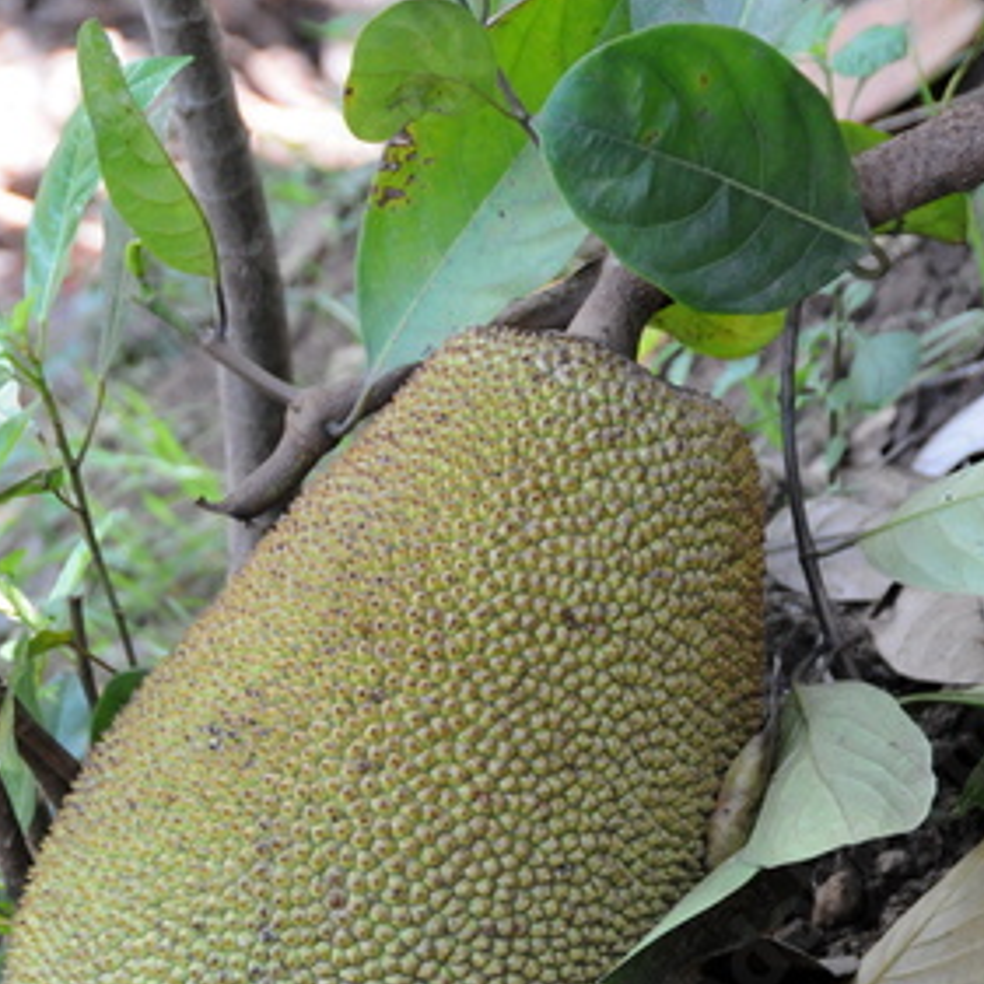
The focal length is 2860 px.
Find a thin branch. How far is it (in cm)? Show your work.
Pixel: (800, 499)
Endpoints: (793, 306), (852, 681)
Apparent size = √((852 − 793)² + (681 − 306)²) = 380 px
Physical size ≈ 14.6 cm
Depth = focal length × physical size / apparent size = 2860 × 14.6 / 380 = 109.9 cm
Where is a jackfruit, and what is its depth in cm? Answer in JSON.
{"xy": [390, 877], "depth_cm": 98.1}
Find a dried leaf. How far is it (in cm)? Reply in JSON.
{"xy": [919, 968], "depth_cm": 102.1}
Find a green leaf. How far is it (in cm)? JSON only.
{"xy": [484, 176], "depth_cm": 111.2}
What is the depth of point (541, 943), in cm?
98.8
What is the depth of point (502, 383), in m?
1.047
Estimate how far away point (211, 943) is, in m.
0.988
